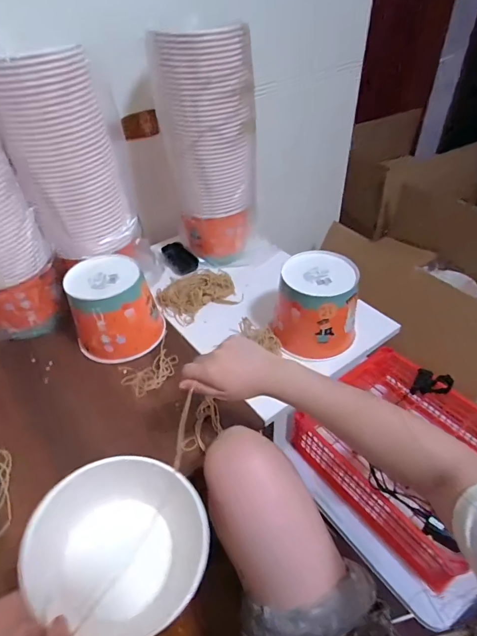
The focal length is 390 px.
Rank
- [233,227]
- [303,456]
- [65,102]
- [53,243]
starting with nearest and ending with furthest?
1. [65,102]
2. [53,243]
3. [233,227]
4. [303,456]

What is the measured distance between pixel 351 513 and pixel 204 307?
0.613 m

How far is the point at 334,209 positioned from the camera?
1.502m

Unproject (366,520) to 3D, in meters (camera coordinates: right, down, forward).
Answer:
(0.305, 0.482, 0.896)

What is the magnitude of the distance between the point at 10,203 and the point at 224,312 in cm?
41.4

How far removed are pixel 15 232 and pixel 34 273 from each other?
0.075 meters

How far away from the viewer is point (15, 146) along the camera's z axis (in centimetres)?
62.0

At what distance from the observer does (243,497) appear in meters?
0.479

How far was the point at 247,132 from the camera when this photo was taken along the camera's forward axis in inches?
30.19

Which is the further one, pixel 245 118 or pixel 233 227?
pixel 233 227

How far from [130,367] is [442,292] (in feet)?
3.040

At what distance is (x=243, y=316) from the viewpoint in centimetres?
80.1

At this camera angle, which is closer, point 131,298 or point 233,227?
point 131,298

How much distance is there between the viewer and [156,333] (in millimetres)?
765

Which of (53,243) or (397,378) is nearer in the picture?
(53,243)

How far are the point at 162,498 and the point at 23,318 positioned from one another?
0.487m

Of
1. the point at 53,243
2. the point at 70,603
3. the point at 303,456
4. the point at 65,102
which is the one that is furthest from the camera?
the point at 303,456

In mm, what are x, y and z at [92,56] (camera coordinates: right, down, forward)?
(-267, -477, 757)

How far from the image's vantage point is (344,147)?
1.346 meters

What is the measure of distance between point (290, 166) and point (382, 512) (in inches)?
49.54

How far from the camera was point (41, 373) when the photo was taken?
71.1 centimetres

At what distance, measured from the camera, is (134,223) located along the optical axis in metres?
0.749

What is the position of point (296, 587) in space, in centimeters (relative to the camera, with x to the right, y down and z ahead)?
(6.9, 32.2, 44.6)
